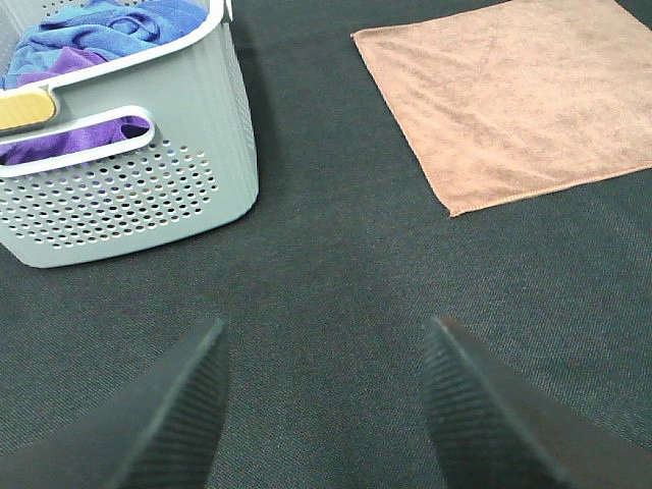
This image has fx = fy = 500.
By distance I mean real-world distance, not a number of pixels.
Question: How much is the distance from the spot at <433, 136> to the spot at <382, 410>? Answer in a sentence.
Answer: The vector from the spot at <433, 136> to the spot at <382, 410> has a length of 29.3 cm.

Question: Is the spot at <330, 102> further back in the scene than the spot at <337, 32>?
Answer: No.

Question: Depth estimate for the spot at <338, 296>, please. Answer in a sentence.
Answer: From the viewpoint of this photo, the spot at <338, 296> is 41.6 cm away.

Question: What's the straight distance from the spot at <152, 327> over to the spot at <338, 296>? Answer in a sentence.
Answer: As the crow flies, the spot at <152, 327> to the spot at <338, 296> is 15.5 cm.

Question: Depth of the spot at <152, 327> from the viewer? Answer in a sentence.
Answer: The z-distance from the camera to the spot at <152, 327> is 41.5 cm.

Question: What's the camera depth reading for the spot at <382, 410>? Answer in a sentence.
Answer: From where the picture was taken, the spot at <382, 410> is about 35.3 cm away.

